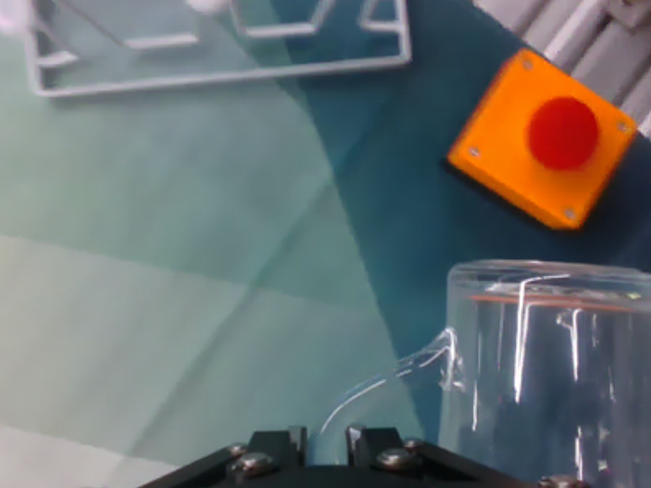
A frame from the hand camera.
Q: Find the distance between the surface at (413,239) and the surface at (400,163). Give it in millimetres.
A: 51
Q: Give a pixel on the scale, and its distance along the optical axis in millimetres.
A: not in the image
